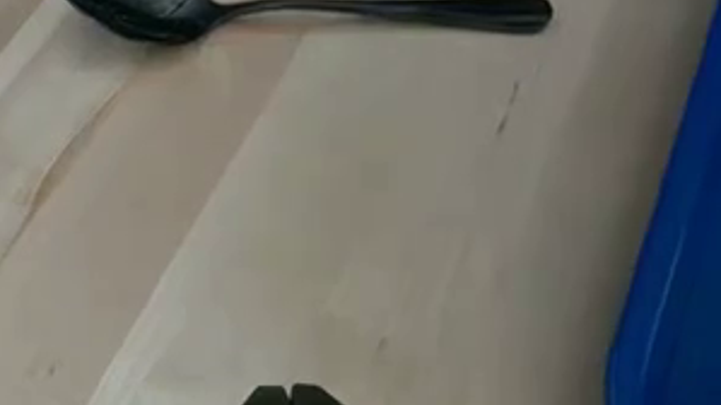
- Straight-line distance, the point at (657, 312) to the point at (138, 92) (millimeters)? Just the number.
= 173
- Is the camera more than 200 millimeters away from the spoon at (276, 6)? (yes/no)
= yes
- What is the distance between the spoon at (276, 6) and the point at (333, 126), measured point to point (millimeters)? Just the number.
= 55
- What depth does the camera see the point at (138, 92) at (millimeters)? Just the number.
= 264
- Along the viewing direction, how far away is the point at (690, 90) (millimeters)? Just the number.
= 270
